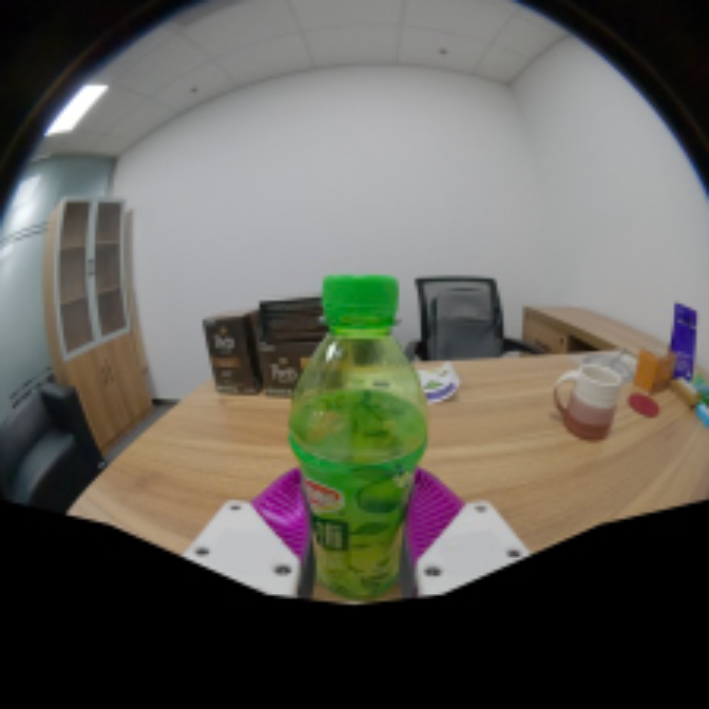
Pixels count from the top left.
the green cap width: 2.4 cm.
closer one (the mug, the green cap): The green cap.
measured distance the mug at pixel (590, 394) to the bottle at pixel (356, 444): 32.9 cm.
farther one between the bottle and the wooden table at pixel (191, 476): The wooden table.
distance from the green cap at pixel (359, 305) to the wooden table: 31.0 cm.
